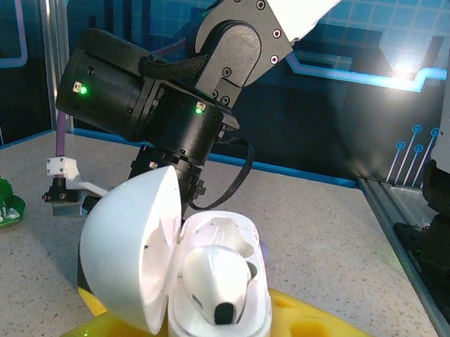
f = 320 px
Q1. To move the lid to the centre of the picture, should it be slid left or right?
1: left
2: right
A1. 2

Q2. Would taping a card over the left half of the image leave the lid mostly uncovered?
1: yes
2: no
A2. 2

